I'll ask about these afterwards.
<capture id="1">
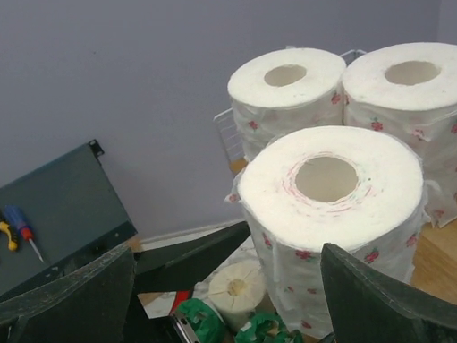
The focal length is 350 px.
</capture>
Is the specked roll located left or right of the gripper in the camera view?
right

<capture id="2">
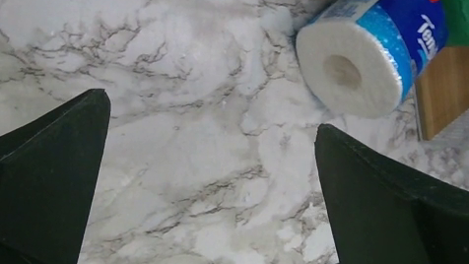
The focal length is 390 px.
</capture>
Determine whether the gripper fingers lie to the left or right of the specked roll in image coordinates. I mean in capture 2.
left

